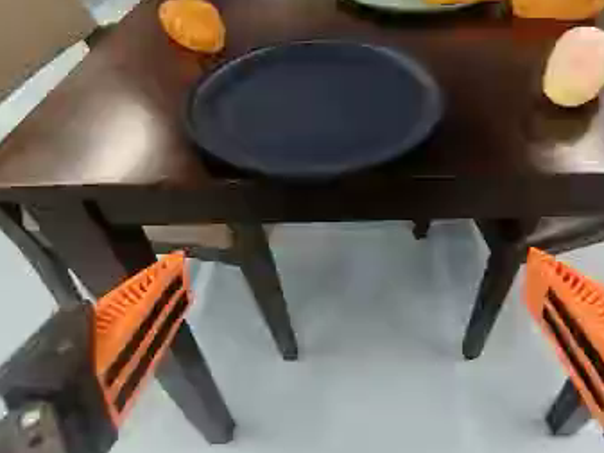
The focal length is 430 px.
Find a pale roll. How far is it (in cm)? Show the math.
Position in the image: (583, 65)
Edges: (561, 107), (599, 30)
Span in pixels = √((599 - 561)² + (107 - 30)²) = 86 px
Physical span ≈ 8.4 cm
Depth = focal length × physical span / span in pixels = 430 × 8.4 / 86 = 42.0 cm
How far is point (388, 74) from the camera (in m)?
0.47
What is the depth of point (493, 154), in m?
0.38
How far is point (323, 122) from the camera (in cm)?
40.0
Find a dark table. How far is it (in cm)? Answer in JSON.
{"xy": [484, 153], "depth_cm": 38.0}
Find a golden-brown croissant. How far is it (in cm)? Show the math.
Position in the image: (194, 24)
Edges: (160, 25), (224, 25)
Span in pixels = 224 - 160 = 64 px
Physical span ≈ 8.1 cm
Depth = focal length × physical span / span in pixels = 430 × 8.1 / 64 = 54.4 cm
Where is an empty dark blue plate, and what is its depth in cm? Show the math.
Position in the image: (314, 108)
Edges: (187, 110), (443, 110)
Span in pixels = 443 - 187 = 256 px
Physical span ≈ 23.8 cm
Depth = focal length × physical span / span in pixels = 430 × 23.8 / 256 = 40.0 cm
